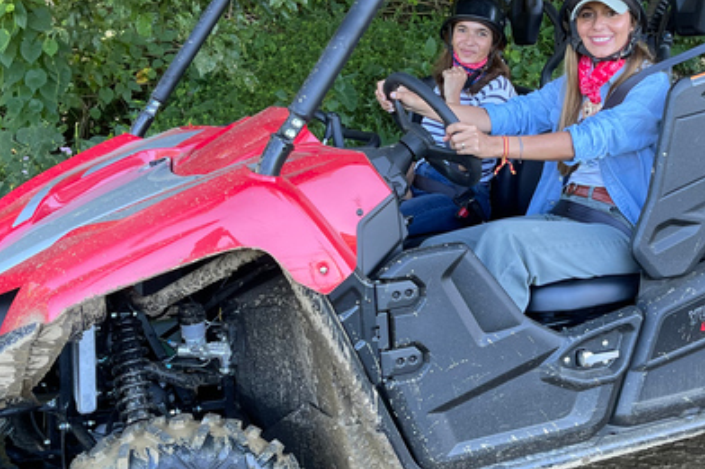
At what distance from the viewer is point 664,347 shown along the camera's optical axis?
2.80 metres

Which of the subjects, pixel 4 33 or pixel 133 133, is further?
pixel 4 33

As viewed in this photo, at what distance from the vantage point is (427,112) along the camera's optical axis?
9.68ft

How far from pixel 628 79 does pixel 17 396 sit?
1650 millimetres

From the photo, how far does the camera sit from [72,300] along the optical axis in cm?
221

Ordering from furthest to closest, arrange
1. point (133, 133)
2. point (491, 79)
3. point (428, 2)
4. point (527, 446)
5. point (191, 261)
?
1. point (428, 2)
2. point (491, 79)
3. point (133, 133)
4. point (527, 446)
5. point (191, 261)

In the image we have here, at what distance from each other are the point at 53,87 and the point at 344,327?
9.44 ft

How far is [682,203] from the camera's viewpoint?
272 cm

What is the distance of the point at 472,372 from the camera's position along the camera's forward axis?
2.59 meters

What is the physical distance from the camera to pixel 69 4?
4403 millimetres

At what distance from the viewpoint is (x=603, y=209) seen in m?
2.98

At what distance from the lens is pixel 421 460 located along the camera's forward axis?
2.61 metres

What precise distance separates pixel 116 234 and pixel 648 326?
4.39 feet

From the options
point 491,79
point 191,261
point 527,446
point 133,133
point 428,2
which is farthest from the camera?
point 428,2

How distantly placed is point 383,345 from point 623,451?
0.77 metres

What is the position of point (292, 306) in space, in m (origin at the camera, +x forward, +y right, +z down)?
(2.59, -0.14, 0.17)

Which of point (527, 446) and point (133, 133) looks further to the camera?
point (133, 133)

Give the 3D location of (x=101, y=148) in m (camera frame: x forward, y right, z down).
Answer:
(3.18, -0.70, -0.25)

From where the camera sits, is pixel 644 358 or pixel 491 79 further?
pixel 491 79

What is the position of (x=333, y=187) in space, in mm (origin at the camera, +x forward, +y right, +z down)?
(2434, -40, -104)

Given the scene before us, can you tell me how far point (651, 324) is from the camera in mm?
2756

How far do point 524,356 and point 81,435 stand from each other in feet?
3.50

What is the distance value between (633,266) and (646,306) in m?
0.13
